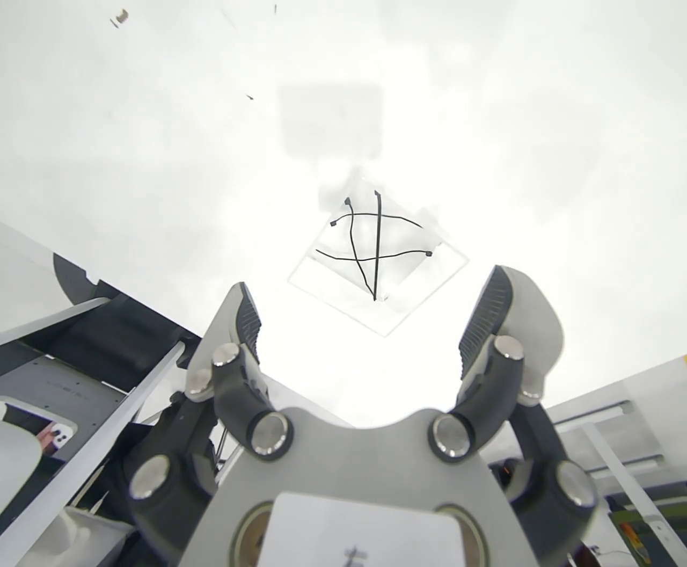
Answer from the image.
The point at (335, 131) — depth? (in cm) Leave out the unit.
16.1

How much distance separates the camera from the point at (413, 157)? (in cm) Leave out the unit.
16.6

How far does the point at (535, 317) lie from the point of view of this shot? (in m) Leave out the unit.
0.083

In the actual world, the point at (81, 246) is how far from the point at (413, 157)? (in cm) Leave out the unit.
30.1

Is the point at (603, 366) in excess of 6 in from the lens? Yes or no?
Yes

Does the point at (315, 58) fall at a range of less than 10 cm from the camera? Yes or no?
No

